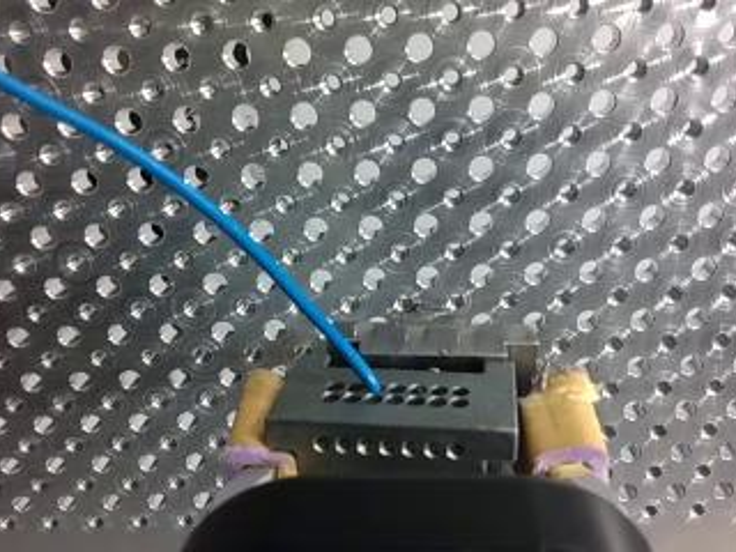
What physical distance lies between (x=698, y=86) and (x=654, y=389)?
4.73 inches

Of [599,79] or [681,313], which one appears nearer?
[599,79]

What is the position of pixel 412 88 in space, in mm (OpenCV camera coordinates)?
(16, -66, 244)

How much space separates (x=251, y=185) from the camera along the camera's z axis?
26.1 centimetres

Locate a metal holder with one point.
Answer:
(426,339)

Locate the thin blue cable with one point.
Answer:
(159, 164)

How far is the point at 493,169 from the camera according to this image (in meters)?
0.25

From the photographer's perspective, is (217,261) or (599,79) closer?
(599,79)

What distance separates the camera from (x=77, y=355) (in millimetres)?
289

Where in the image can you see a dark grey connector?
(389, 419)

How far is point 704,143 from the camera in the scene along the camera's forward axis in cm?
24.3

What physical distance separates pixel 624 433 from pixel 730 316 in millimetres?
65

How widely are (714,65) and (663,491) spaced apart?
178 mm

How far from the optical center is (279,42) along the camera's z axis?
0.795ft

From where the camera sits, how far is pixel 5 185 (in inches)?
10.48

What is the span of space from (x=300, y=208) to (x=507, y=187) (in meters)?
0.08

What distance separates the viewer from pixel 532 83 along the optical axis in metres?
0.24

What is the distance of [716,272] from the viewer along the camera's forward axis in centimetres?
26.0

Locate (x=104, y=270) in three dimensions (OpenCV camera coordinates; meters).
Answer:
(-0.102, -0.002, 0.276)

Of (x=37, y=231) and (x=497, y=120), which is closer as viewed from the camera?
(x=497, y=120)
